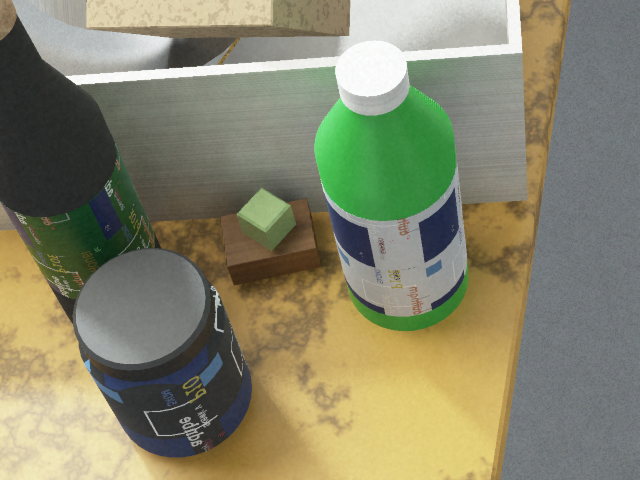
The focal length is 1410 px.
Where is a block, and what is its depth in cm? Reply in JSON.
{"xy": [266, 219], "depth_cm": 71.4}
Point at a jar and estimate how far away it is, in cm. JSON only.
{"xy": [162, 352], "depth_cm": 61.6}
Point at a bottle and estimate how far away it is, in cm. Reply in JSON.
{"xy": [392, 192], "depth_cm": 61.3}
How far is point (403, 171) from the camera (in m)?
0.609
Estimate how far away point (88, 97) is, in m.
0.635
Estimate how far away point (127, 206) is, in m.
0.671
